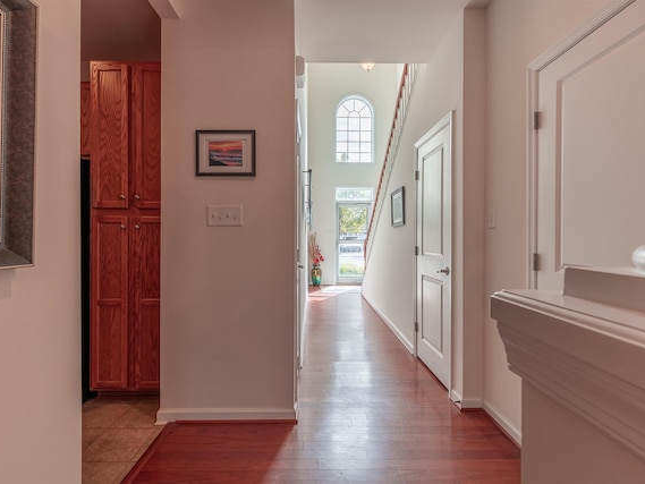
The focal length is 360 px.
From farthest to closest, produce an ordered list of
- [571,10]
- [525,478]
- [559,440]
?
[571,10]
[525,478]
[559,440]

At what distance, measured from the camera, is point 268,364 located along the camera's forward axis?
89.1 inches

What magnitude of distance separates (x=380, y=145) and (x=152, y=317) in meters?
7.45

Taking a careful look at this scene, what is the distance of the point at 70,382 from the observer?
121 centimetres

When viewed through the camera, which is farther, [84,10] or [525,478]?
[84,10]

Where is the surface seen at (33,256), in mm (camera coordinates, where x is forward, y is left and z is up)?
(979, 783, -40)

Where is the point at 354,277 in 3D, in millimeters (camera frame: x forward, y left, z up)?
(8848, -775, -856)

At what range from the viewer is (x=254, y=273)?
2.26 m

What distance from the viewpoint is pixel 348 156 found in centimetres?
889

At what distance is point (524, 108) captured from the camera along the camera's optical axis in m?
1.97

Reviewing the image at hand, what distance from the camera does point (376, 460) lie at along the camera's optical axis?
6.16 ft

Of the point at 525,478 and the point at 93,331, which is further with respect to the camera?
the point at 93,331

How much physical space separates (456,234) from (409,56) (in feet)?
5.39

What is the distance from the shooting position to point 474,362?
2421 millimetres

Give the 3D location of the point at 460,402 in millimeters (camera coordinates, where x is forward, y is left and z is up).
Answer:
(2426, -924, -1075)

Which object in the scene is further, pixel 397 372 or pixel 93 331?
pixel 397 372

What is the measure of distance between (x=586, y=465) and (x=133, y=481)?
198 cm

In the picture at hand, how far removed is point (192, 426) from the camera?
2.21 m

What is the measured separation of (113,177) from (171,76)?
76cm

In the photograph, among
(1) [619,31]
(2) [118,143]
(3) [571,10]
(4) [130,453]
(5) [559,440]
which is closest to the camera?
(5) [559,440]

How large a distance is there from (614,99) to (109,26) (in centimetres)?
303

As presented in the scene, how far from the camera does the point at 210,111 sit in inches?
88.5

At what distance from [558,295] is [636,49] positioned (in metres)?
1.33
